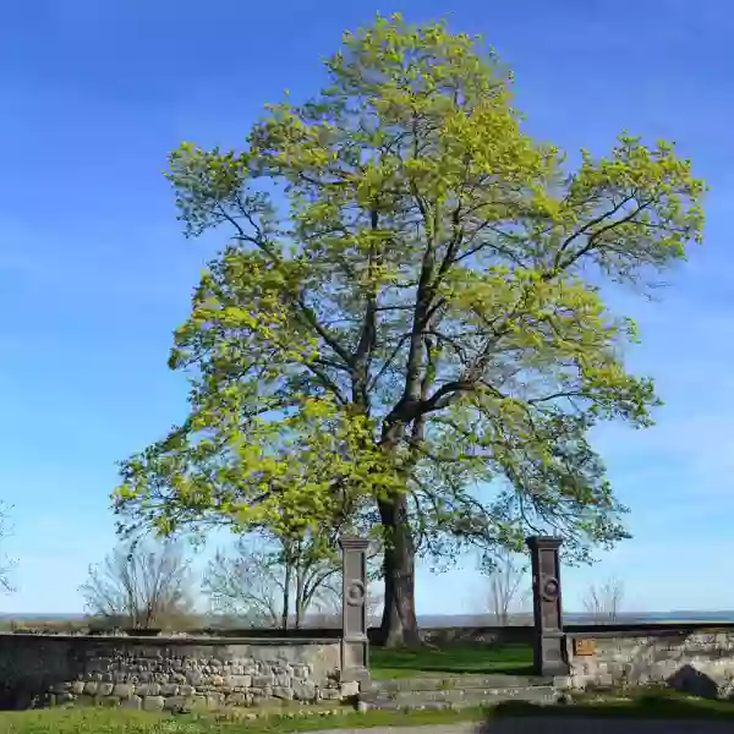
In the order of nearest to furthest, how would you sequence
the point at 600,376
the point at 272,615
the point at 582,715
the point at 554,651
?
1. the point at 582,715
2. the point at 554,651
3. the point at 600,376
4. the point at 272,615

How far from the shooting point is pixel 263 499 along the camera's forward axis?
18.8 metres

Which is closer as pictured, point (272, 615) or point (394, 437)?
point (394, 437)

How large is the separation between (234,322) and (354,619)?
6.67 meters

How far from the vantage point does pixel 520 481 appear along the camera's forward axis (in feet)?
72.8

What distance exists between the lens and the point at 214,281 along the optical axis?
21.3 meters

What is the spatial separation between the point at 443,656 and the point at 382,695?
191 inches

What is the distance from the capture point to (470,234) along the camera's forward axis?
22.9 meters

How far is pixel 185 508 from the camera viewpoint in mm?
19188

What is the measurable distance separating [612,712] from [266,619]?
3358cm

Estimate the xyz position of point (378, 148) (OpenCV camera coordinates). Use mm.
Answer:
(281, -5286, 22750)

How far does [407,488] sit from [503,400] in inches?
119

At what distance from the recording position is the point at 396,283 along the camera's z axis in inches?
876

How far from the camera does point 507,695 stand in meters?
16.3

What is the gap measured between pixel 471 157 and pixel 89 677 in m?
13.4

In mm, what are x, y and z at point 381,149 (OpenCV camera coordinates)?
(342, -5278, 22844)

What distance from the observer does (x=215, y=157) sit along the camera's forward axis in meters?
23.0

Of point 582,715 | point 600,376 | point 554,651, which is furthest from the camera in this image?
point 600,376

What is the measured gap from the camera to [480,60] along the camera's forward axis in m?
23.0

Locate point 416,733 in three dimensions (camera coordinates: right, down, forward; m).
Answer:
(0.72, 5.31, 13.61)

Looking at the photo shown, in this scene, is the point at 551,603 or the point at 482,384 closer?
the point at 551,603

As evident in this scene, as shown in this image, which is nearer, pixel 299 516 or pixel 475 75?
pixel 299 516

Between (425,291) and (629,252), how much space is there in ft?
16.9
